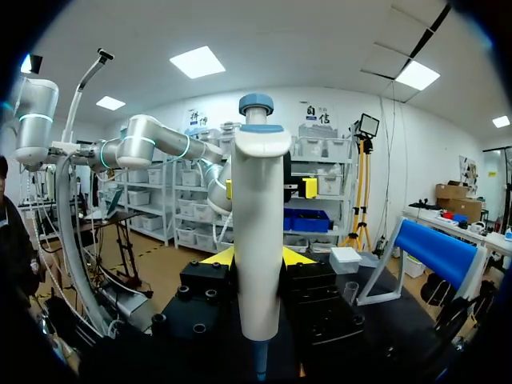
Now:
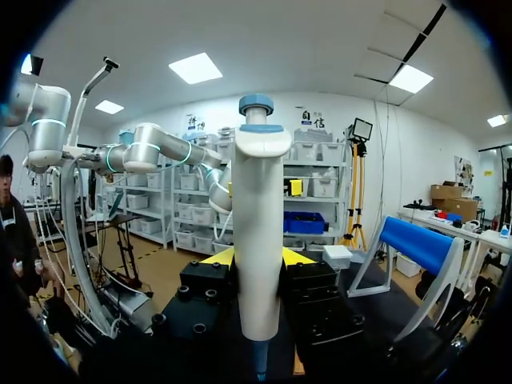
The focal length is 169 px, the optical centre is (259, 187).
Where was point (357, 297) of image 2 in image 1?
[366, 305]
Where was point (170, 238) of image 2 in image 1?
[171, 235]
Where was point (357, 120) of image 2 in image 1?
[363, 115]
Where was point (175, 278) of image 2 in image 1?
[175, 278]
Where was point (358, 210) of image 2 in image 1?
[363, 208]
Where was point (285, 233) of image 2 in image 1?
[288, 231]
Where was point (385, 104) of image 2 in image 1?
[391, 100]
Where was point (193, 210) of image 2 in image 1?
[194, 206]
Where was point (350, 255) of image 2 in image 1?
[359, 258]
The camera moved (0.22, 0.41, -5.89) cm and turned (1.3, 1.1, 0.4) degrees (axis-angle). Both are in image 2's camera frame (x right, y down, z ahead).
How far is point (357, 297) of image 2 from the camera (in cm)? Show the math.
Match in image 1: (366, 305)
Lens distortion: too large to triangulate
Depth by eye ≈ 38.1 cm
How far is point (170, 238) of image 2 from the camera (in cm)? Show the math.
Match in image 1: (171, 235)
Lens distortion: too large to triangulate
Depth by eye ≈ 240.7 cm
